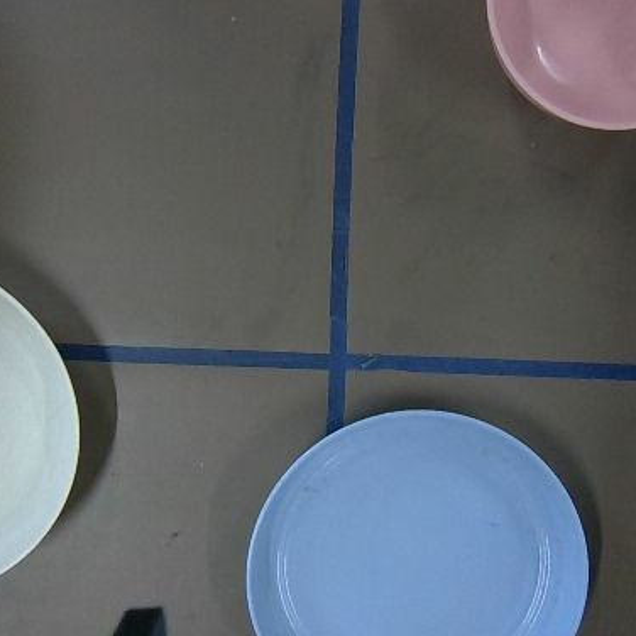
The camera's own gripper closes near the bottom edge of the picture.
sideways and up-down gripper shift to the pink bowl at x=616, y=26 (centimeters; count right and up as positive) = [14.2, 20.8]
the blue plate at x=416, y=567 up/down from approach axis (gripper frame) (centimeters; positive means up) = -11.2
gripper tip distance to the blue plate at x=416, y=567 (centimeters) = 33.2
